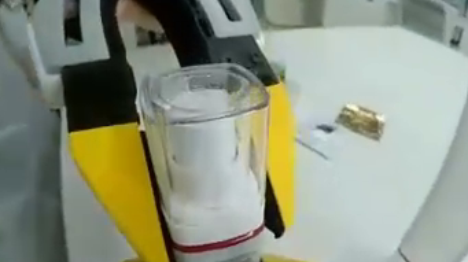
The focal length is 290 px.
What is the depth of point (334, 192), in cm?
24.4
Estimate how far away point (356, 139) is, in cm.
31.5
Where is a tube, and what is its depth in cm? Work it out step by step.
Position in the image: (217, 229)
Edge pixels: (162, 206), (264, 185)
Apparent size = √((264 - 162)² + (206 - 185)²) = 104 px
Physical size ≈ 2.8 cm
Depth = focal length · physical size / apparent size = 290 · 2.8 / 104 = 7.8 cm
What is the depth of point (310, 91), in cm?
42.1
